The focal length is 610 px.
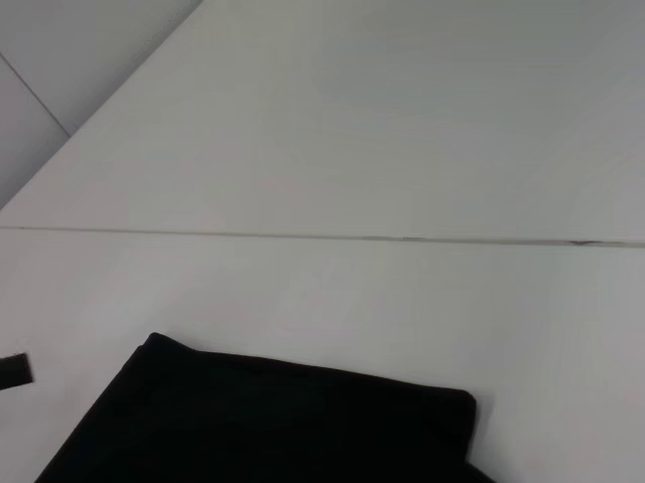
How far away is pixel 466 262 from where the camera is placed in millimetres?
378

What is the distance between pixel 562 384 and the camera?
0.296m

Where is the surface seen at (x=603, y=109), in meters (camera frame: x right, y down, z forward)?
(0.189, -0.093, 0.425)

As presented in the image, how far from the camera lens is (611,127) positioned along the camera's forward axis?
40.9 centimetres

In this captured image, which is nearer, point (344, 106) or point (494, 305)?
point (494, 305)

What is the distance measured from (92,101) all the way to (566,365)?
80.7 cm

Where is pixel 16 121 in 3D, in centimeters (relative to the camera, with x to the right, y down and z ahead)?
(-41.5, -16.3, 82.0)

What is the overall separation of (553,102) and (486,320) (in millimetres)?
201

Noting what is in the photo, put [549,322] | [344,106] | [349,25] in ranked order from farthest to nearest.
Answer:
[349,25]
[344,106]
[549,322]

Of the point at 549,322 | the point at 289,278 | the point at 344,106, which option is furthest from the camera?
the point at 344,106

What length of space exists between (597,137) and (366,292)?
184 mm

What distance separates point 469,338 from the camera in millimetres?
338

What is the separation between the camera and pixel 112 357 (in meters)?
0.461

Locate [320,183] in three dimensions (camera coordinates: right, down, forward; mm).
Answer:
(-6, -50, 509)

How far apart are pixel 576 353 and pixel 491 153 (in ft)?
0.599

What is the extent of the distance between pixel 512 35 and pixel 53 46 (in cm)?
62.8

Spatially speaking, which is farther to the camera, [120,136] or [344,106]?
[120,136]

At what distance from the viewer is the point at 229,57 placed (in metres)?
0.809

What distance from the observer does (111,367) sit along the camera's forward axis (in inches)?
17.80

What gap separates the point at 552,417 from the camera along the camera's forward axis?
28.7 cm

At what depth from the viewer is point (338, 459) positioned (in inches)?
12.16

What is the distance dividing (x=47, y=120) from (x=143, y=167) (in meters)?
0.266

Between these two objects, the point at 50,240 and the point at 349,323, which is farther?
the point at 50,240
